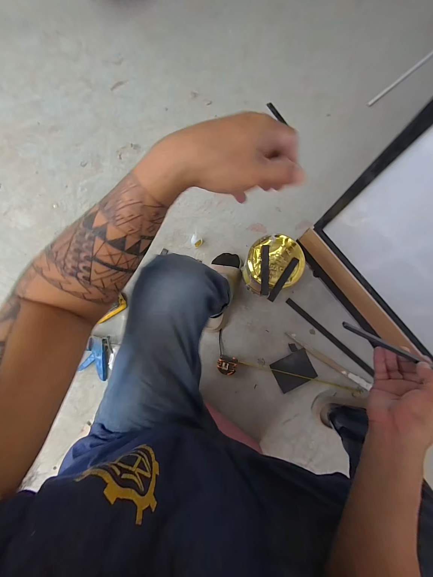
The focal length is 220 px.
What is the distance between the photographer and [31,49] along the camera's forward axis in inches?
41.13

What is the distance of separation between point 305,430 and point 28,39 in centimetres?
207.8

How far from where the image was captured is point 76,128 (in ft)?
3.08

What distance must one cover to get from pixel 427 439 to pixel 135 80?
57.33 inches

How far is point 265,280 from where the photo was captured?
622 mm

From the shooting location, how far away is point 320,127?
961 millimetres

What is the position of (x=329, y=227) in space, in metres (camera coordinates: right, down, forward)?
(0.328, -0.176, 0.638)

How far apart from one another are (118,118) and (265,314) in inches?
41.33

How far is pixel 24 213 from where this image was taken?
0.89 metres

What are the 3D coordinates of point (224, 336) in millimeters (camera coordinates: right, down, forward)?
(30, 177, 806)

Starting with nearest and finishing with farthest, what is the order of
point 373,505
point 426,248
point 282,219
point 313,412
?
point 373,505, point 426,248, point 313,412, point 282,219

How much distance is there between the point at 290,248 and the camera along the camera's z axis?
641mm

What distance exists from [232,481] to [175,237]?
0.76 m

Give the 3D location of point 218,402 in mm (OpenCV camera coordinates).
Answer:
(6, 388, 752)

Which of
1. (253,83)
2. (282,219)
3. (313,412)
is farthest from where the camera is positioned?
(253,83)

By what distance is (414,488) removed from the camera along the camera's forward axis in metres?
0.28

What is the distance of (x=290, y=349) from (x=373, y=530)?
1.694ft

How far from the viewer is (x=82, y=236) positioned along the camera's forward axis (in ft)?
0.73

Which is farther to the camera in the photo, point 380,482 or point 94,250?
point 380,482

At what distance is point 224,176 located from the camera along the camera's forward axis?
209 mm

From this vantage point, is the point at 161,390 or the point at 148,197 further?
the point at 161,390

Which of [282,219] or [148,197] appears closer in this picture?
[148,197]

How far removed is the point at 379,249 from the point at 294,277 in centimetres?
20.8
